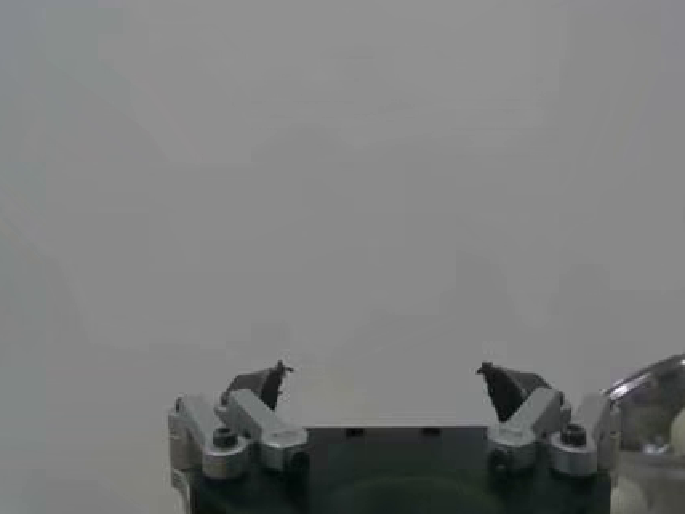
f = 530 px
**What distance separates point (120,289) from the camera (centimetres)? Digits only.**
66.5

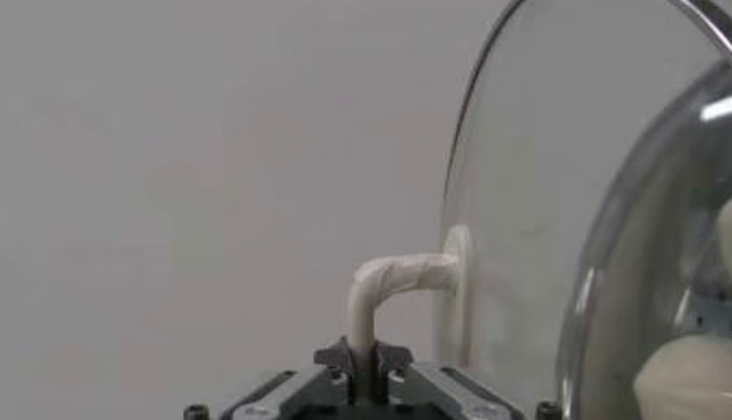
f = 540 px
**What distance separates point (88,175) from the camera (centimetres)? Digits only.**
47.9

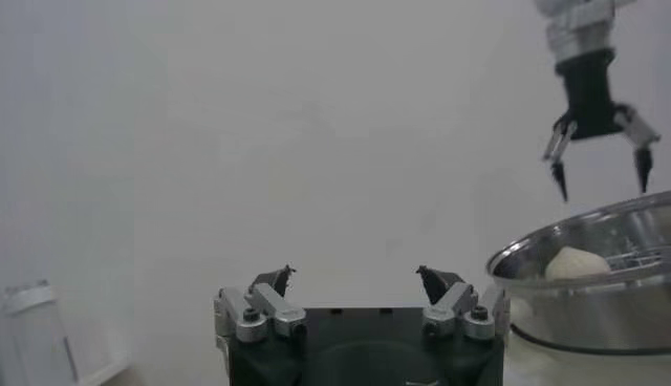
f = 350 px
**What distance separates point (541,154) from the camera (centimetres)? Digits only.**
68.3

